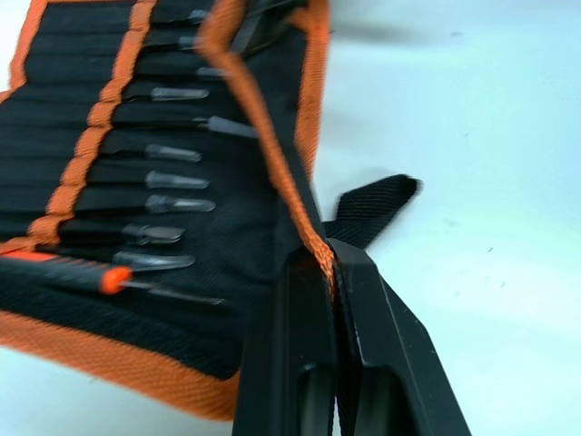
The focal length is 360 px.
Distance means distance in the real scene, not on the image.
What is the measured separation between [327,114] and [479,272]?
86 mm

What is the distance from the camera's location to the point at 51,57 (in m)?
0.188

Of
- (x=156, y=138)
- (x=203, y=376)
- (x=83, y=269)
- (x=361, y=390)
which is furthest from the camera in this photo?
(x=156, y=138)

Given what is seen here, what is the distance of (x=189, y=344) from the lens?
10.1cm

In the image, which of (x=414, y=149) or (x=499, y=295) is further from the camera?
(x=414, y=149)

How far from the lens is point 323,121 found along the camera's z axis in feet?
0.502

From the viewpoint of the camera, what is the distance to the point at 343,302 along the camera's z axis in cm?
6.6

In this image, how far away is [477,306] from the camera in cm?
11.2

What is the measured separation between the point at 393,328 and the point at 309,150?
9.6cm

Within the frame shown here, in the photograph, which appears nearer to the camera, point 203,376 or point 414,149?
point 203,376

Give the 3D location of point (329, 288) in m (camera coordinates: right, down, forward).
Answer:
(0.007, 0.014, 0.069)

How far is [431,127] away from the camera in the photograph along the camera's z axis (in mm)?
147

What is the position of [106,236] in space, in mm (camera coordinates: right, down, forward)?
(-69, 7, 133)

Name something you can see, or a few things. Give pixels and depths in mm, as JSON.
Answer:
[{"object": "black strap", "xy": [374, 203], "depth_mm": 126}]

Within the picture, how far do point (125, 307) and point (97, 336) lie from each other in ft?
0.044

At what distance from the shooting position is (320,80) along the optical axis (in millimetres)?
158

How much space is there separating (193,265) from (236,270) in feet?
0.051

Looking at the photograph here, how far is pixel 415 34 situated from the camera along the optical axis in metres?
0.174
